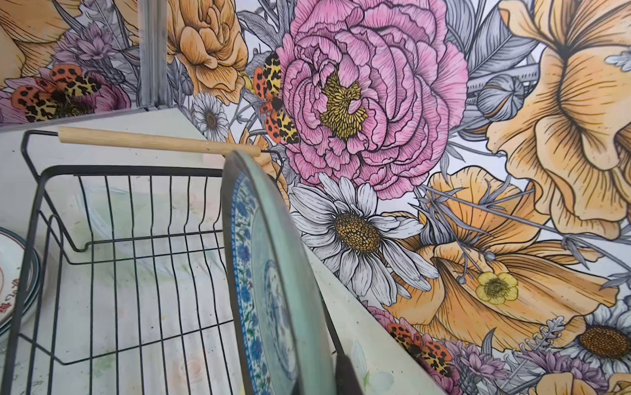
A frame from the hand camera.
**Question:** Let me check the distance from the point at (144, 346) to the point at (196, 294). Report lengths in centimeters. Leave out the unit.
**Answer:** 9.8

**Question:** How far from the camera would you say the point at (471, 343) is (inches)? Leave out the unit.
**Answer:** 18.6

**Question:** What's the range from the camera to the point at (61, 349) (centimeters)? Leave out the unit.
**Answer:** 35.3

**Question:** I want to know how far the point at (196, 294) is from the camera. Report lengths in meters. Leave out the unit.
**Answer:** 0.460

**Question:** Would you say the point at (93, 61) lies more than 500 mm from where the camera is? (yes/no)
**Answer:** yes

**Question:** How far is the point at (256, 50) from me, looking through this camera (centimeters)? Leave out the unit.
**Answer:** 53.6

